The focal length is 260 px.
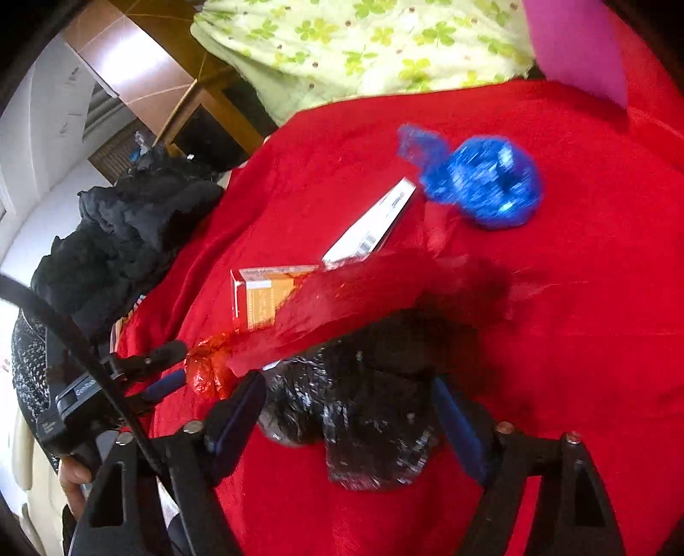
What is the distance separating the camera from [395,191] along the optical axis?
0.227 m

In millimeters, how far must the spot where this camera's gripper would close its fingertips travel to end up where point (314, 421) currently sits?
34

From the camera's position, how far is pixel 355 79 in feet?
1.732

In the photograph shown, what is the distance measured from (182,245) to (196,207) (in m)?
0.104

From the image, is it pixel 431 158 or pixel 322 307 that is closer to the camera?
pixel 322 307

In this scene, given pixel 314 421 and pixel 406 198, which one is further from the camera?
pixel 406 198

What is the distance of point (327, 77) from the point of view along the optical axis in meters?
0.541

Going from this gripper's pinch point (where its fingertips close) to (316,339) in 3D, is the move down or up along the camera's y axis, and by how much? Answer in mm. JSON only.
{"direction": "up", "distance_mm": 21}

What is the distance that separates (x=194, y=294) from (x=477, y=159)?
0.521 meters

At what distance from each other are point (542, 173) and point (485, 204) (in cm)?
10.2

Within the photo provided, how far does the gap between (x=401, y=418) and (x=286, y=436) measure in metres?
0.068

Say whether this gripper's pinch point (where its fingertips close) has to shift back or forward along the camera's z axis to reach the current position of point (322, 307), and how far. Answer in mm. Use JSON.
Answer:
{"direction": "back", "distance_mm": 29}

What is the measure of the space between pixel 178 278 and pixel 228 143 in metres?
0.613

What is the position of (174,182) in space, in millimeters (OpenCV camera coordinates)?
(-515, -355, 604)

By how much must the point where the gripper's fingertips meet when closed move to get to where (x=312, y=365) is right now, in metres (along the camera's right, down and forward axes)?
(-0.018, -0.004, 0.001)

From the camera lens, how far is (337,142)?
449 mm

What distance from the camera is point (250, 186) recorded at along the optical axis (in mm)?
512

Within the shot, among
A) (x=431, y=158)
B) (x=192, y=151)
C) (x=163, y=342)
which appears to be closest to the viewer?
(x=431, y=158)

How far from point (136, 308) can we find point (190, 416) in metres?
0.352

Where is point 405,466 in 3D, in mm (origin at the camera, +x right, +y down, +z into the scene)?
(28, 78, 105)

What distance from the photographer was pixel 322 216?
1.091 feet

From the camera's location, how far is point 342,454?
0.115 meters

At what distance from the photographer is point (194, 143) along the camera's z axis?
2.571 feet

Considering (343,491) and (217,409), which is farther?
(343,491)

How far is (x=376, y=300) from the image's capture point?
0.098 m

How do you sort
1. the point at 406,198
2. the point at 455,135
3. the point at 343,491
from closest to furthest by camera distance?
1. the point at 343,491
2. the point at 406,198
3. the point at 455,135

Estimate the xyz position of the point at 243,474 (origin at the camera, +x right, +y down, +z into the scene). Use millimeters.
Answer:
(-89, 150, 178)
